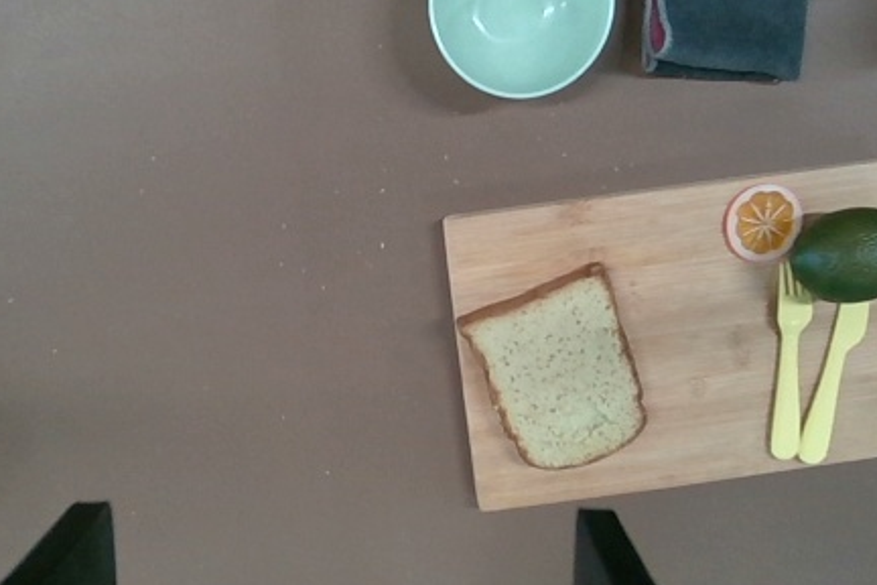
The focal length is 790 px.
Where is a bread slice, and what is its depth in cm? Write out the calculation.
Pixel: (553, 354)
Opposite edges: (493, 403), (628, 347)
Span in pixels = √((628 - 493)² + (403 - 347)²) = 146 px
Real span ≈ 11.0 cm
Distance from the camera = focal length × real span / span in pixels = 790 × 11.0 / 146 = 59.5 cm
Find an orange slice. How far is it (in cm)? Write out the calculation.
Pixel: (766, 216)
Opposite edges: (764, 183), (764, 261)
Span in pixels = 261 - 183 = 78 px
Real span ≈ 5.7 cm
Distance from the camera = focal length × real span / span in pixels = 790 × 5.7 / 78 = 57.7 cm
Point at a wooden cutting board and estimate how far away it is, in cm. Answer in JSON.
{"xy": [697, 319], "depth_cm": 59.1}
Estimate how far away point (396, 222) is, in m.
0.587
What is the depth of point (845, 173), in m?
0.571
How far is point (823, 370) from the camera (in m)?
0.597
